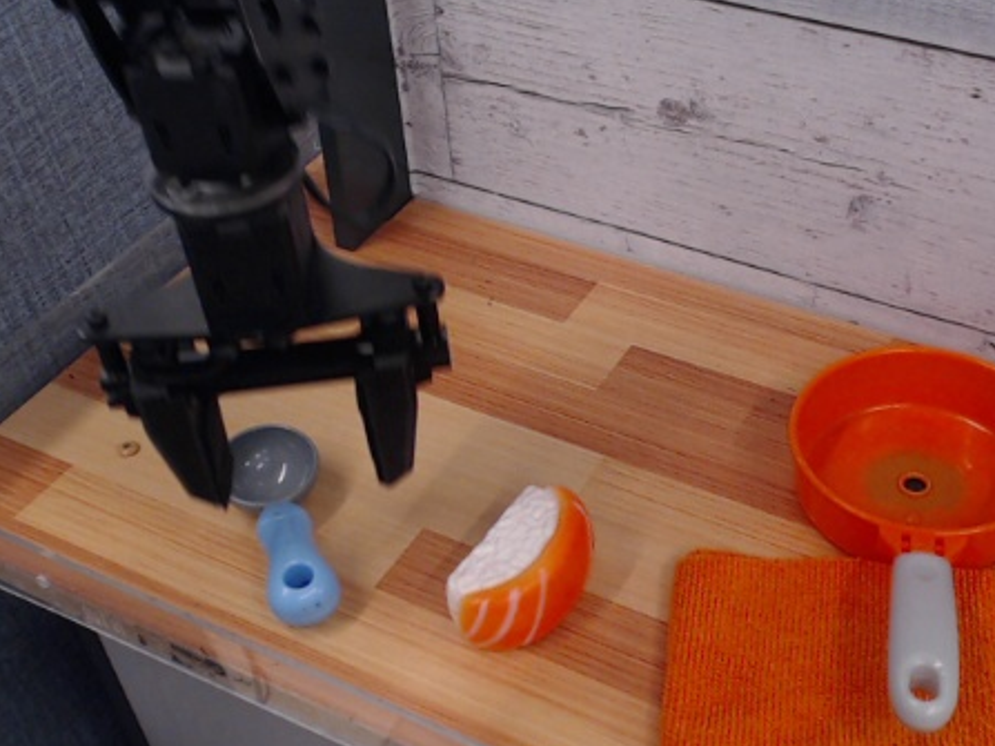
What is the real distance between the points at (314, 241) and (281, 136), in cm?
5.5
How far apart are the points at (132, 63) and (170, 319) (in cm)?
8.0
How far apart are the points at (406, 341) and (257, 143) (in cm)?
7.6
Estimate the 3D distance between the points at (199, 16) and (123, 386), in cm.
11.1
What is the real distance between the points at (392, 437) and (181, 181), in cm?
10.0
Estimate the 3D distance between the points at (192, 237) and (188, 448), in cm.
7.4
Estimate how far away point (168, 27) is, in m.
0.337
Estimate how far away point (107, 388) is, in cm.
39.4
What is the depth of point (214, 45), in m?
0.330
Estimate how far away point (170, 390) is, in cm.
38.8
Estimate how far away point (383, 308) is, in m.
0.383
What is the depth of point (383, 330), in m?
0.393
